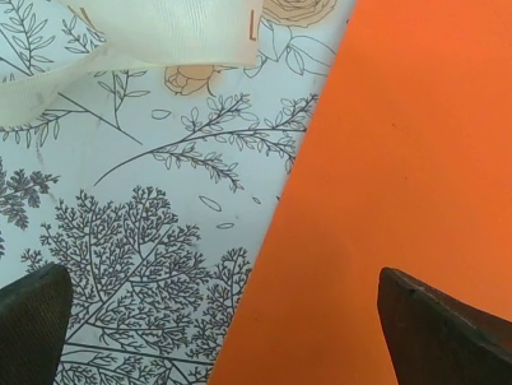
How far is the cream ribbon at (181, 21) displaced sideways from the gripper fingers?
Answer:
1.3 cm to the left
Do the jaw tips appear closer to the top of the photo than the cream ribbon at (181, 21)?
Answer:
no
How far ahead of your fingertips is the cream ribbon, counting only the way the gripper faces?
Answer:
6.1 cm
